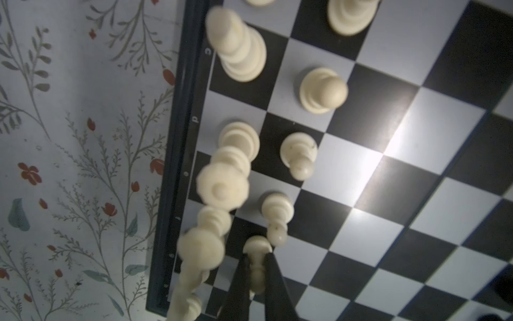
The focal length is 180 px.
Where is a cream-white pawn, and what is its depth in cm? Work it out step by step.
Pixel: (350, 14)
Edge pixels: (327, 17), (373, 17)
Span in the image = 373 - 327 = 46 px
True span ≈ 1.5 cm
Distance = focal length × true span / span in the image = 180 × 1.5 / 46 = 5.9 cm
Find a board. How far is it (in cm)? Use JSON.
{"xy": [398, 248], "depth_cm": 9.4}
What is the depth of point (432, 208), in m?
0.085
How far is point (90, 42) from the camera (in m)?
0.097
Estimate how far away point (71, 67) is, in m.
0.103
